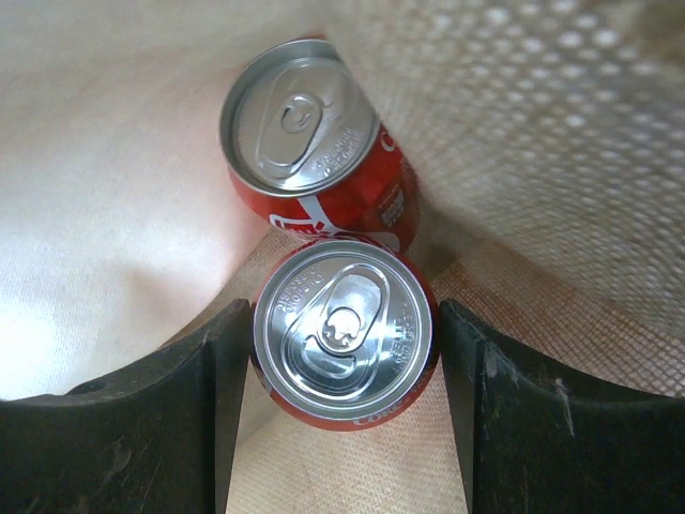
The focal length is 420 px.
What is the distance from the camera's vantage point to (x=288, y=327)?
126 millimetres

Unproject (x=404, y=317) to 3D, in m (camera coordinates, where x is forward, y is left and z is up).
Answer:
(0.124, -0.016, -0.016)

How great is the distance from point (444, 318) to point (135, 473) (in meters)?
0.10

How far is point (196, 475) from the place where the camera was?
0.09 meters

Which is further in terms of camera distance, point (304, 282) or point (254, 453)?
point (254, 453)

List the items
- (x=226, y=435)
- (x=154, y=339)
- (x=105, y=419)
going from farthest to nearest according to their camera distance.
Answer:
(x=154, y=339), (x=226, y=435), (x=105, y=419)

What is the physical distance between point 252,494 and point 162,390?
0.484 feet

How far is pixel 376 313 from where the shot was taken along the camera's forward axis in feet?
0.41

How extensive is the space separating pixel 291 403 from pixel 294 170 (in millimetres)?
71

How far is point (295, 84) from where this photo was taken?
137 mm

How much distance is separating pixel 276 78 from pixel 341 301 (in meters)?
0.08

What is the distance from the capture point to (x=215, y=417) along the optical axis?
0.10 m

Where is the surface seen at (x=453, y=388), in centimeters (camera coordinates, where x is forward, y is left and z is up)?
(12.6, -3.1, -3.8)

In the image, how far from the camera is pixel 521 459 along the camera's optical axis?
0.254ft

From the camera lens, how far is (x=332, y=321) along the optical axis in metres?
0.12

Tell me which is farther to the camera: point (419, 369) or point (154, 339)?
point (154, 339)

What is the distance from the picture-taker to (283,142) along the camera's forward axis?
0.440 feet

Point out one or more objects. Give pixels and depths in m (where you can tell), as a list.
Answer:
- red beverage can [345, 320]: 0.125 m
- bag floor [514, 277]
